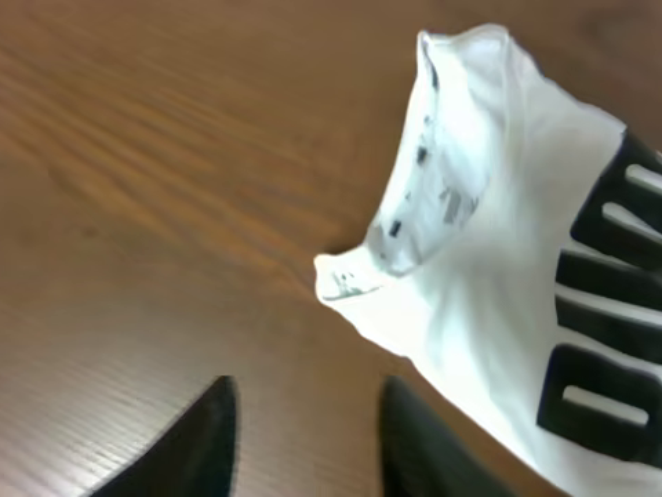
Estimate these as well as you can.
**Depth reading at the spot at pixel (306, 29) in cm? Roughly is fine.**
31

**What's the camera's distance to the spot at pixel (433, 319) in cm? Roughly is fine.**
27

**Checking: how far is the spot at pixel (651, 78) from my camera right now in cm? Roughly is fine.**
31

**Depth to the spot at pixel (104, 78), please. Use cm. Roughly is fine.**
30

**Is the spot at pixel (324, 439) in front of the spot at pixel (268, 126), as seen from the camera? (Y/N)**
Y

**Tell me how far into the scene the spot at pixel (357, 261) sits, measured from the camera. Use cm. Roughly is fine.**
27

